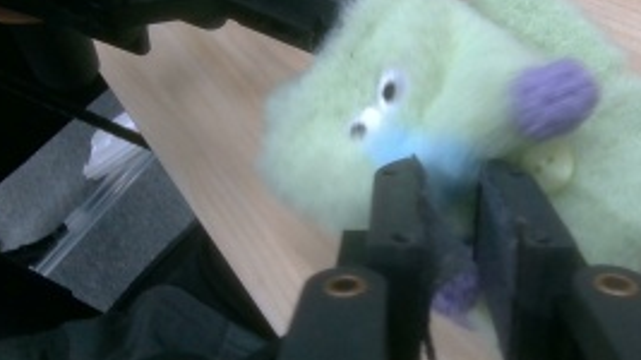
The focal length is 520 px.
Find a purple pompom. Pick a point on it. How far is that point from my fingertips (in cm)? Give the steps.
Where the fingertips would meet: at (441, 195), depth ≈ 11.2 cm
Purple pompom: at (555, 92), depth ≈ 8.6 cm
Ahead = object depth - fingertip depth = 8.6 - 11.2 = -2.6 cm
Right of the fingertips ≈ 1.7 cm
Down from the fingertips ≈ -1.9 cm
Total distance = √(ahead² + right² + down²) = √((-2.6)² + 1.7² + (-1.9)²) = 3.6 cm
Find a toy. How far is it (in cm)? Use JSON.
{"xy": [447, 80], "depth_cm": 10.0}
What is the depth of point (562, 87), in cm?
8.6
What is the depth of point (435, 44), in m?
0.111
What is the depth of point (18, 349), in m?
0.312
